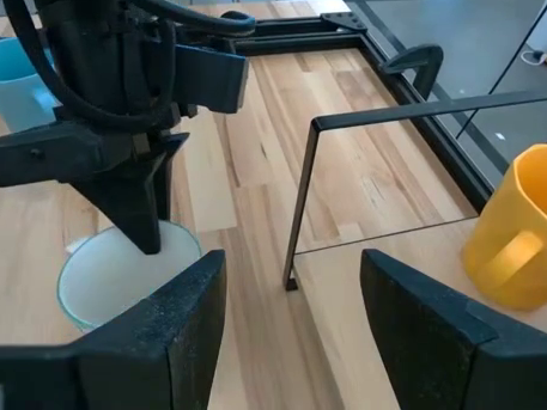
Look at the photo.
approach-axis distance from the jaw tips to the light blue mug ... 33.5 centimetres
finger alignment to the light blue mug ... 29.1 centimetres left; 3.9 centimetres up
